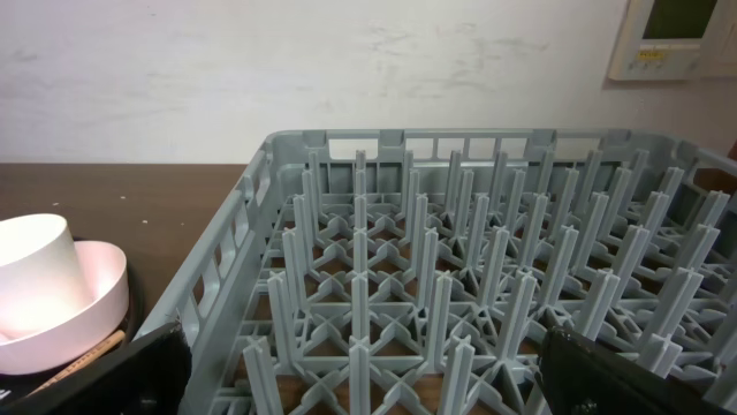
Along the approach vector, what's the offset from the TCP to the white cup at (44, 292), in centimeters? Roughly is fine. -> It's 15 cm.
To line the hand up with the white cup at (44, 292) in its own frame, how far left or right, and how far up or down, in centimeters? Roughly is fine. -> It's 24 cm to the left and 10 cm down in the gripper's frame.
